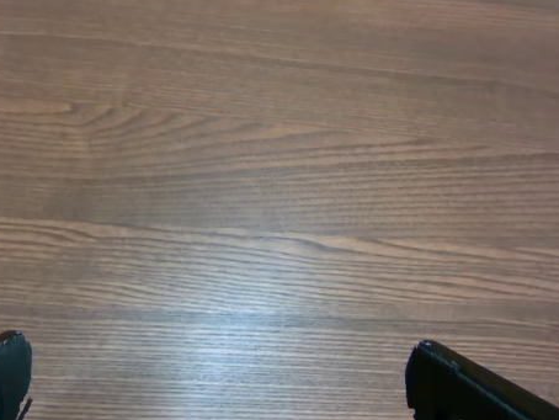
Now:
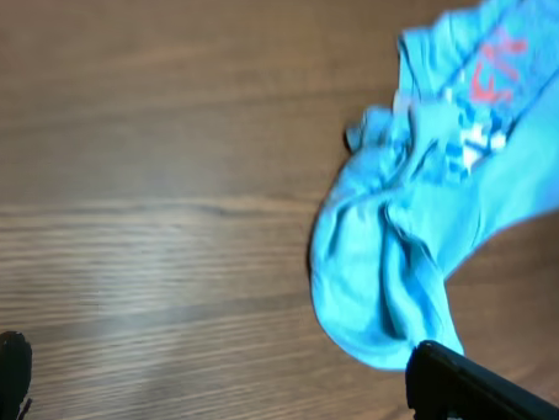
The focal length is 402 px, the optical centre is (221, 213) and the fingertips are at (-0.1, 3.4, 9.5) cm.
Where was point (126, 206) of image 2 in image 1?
[247, 234]
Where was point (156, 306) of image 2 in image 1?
[265, 310]
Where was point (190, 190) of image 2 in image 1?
[295, 227]
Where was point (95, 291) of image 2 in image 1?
[221, 292]
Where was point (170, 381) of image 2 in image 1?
[272, 370]
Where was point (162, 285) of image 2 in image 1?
[270, 295]
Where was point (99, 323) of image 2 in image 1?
[221, 315]
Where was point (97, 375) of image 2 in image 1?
[218, 354]
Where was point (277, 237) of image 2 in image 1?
[366, 272]
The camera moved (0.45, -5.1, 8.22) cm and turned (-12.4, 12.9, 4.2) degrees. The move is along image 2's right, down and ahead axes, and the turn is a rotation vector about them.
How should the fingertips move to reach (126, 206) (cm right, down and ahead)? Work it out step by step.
Same point in image 1: (247, 234)
Lens distortion: small
Corrected for the turn = (247, 234) rotated by (12.4, -12.9, -4.2) degrees = (154, 147)
Disparity in y = 147 − 206 = -59 px
Pixels from centre = 147 − 213 = -66 px
Depth = (focal length × move down − pixels from centre × move ahead) ÷ disparity = (402 × (-5.1) − (-66) × 8.22) ÷ (-59) = (-2050.2 − (-542.52)) ÷ (-59) = -1507.68 ÷ (-59) = 25.6 cm
Right of the camera = (x − centre x) × depth ÷ focal length = (126 − 221) × 25.6 ÷ 402 = -6.0 cm
Down from the camera = (y − centre y) × depth ÷ focal length = (206 − 213) × 25.6 ÷ 402 = -0.4 cm
Offset = (right, down, depth) − fingertips = (-6.0, -0.4, 25.6) − (-0.1, 3.4, 9.5) = (-5.9, -3.8, 16.1) cm
Between the fingers? no
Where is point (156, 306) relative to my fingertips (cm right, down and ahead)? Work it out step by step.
Same point in image 1: (265, 310)
Lens distortion: small
Corrected for the turn = (265, 310) rotated by (12.4, -12.9, -4.2) degrees = (178, 221)
Disparity in y = 221 − 306 = -85 px
Pixels from centre = 221 − 213 = 8 px
Depth = (focal length × move down − pixels from centre × move ahead) ÷ disparity = (402 × (-5.1) − 8 × 8.22) ÷ (-85) = (-2050.2 − 65.76) ÷ (-85) = -2115.96 ÷ (-85) = 24.9 cm
Right of the camera = (x − centre x) × depth ÷ focal length = (156 − 221) × 24.9 ÷ 402 = -4.0 cm
Down from the camera = (y − centre y) × depth ÷ focal length = (306 − 213) × 24.9 ÷ 402 = 5.8 cm
Offset = (right, down, depth) − fingertips = (-4.0, 5.8, 24.9) − (-0.1, 3.4, 9.5) = (-3.9, 2.4, 15.4) cm
Between the fingers? no
